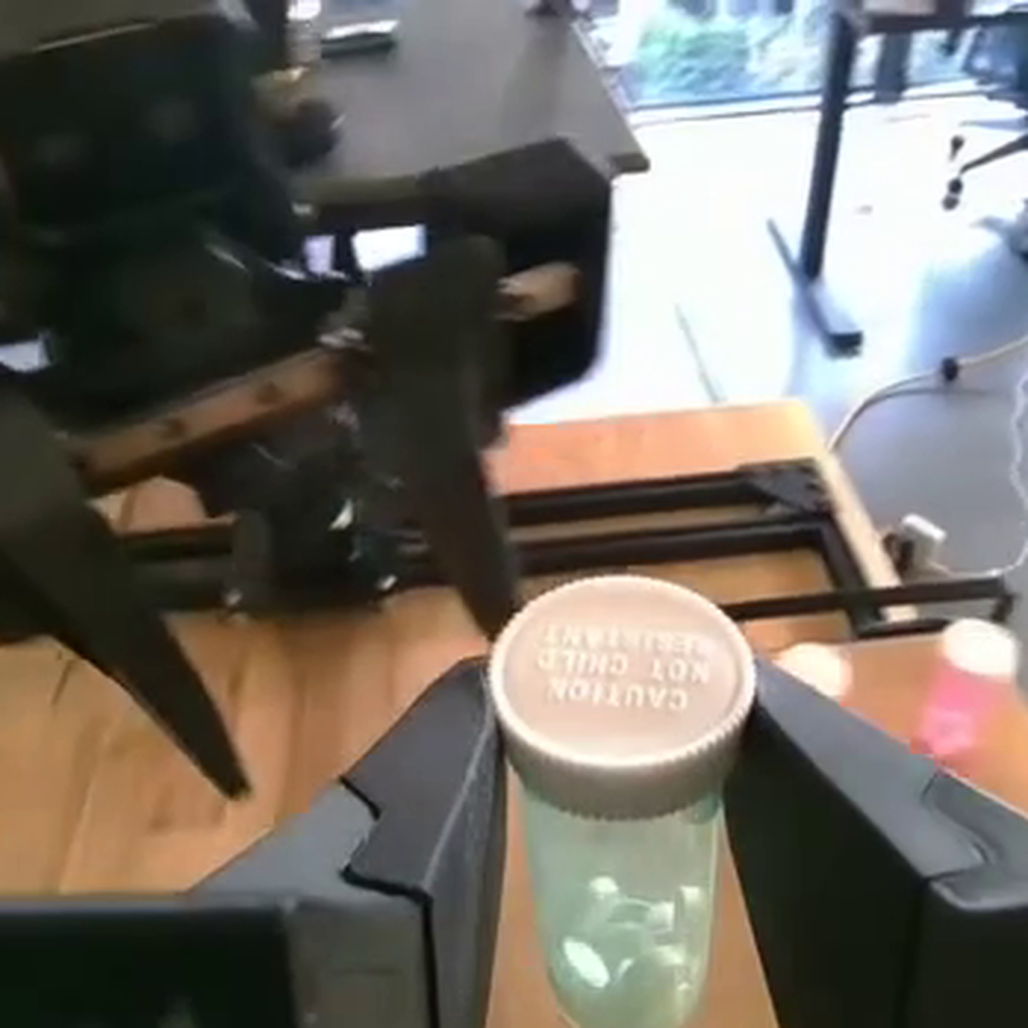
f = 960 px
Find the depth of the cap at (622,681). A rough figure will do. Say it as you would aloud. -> Nine centimetres.
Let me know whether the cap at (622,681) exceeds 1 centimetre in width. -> Yes.
